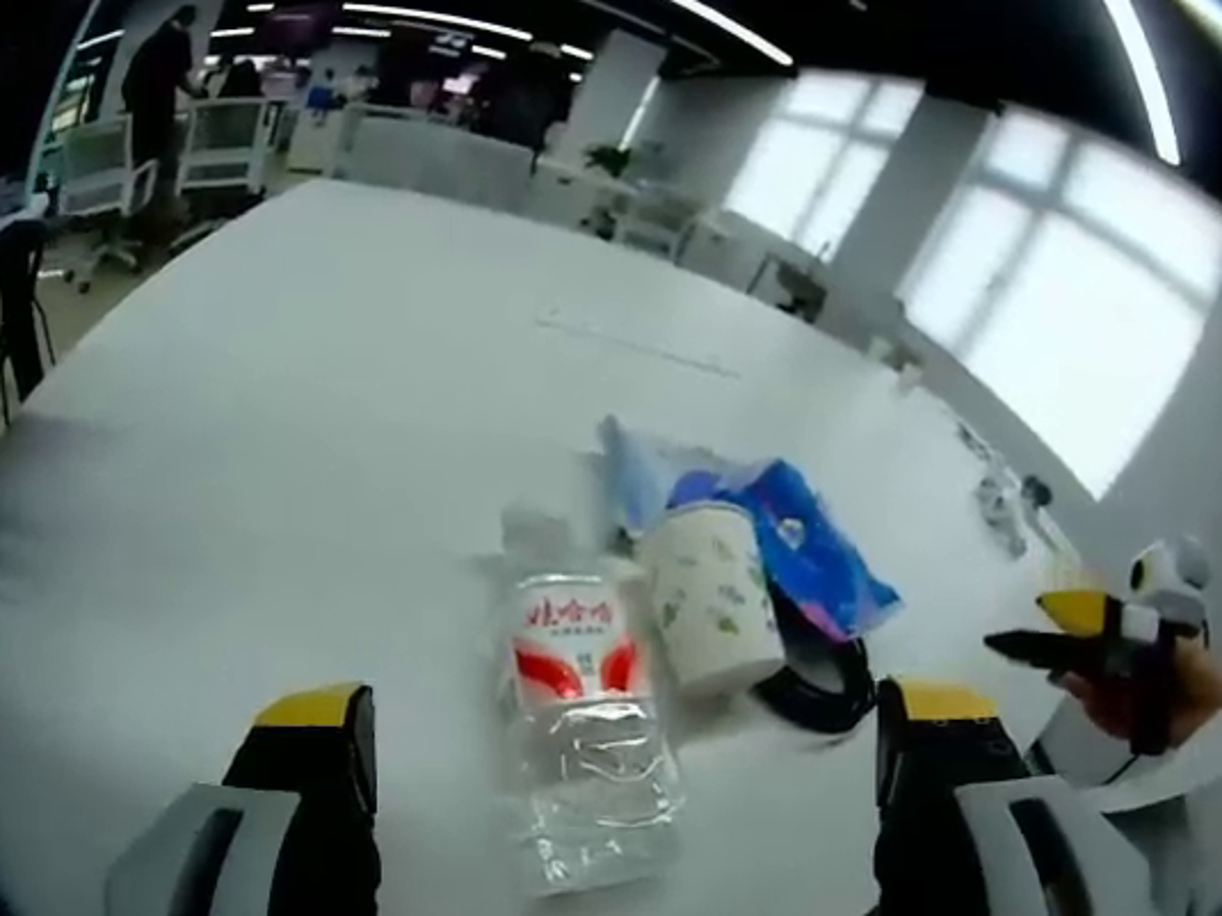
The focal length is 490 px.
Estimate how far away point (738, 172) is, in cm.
377.7
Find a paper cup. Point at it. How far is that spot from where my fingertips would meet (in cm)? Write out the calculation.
Where the fingertips would meet: at (601, 669), depth ≈ 12.4 cm
Paper cup: at (704, 560), depth ≈ 22.2 cm
Forward = object depth - fingertip depth = 22.2 - 12.4 = 9.8 cm
Right of the fingertips ≈ 4.6 cm
Down from the fingertips ≈ -1.4 cm
Straight-line distance = sqrt(forward^2 + right^2 + down^2) = sqrt(9.8^2 + 4.6^2 + (-1.4)^2) = 10.9 cm
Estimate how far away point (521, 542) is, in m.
0.219
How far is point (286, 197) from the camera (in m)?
0.583
